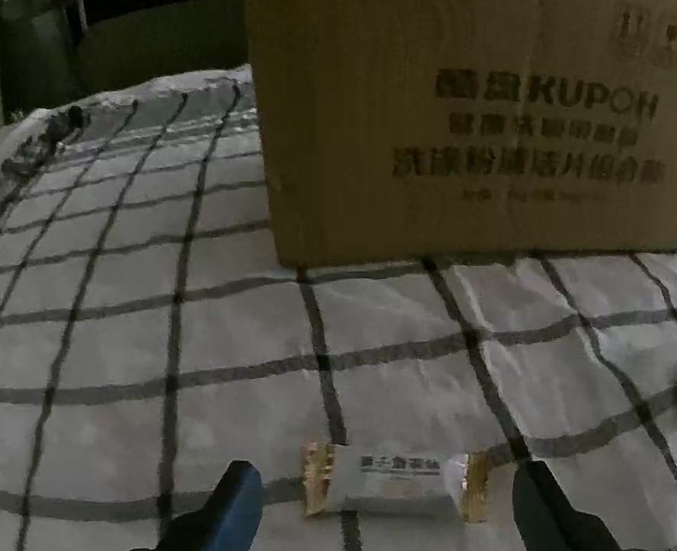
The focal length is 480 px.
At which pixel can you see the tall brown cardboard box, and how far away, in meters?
[485, 100], 0.168 meters

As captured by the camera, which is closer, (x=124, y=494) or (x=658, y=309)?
(x=124, y=494)

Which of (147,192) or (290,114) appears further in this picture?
(147,192)

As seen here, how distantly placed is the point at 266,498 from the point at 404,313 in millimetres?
94

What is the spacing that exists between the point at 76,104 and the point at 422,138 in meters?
0.58

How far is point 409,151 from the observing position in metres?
0.18

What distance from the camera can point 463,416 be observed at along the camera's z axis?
152mm

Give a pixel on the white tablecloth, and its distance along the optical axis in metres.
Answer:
(146, 394), 0.169 metres

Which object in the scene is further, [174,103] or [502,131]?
[174,103]

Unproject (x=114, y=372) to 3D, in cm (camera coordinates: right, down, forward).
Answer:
(-9.4, 3.7, 17.9)

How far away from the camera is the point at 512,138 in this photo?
0.18 m

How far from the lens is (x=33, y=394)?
17.2cm

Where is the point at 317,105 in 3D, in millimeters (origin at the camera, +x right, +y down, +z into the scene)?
(-9, -63, 168)

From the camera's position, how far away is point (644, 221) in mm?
206

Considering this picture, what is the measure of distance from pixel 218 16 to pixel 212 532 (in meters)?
0.69

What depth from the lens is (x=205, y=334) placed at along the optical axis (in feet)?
0.63

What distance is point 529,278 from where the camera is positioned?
0.21 m

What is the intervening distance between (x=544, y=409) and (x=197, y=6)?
69.6 centimetres

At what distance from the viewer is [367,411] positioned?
6.18 inches
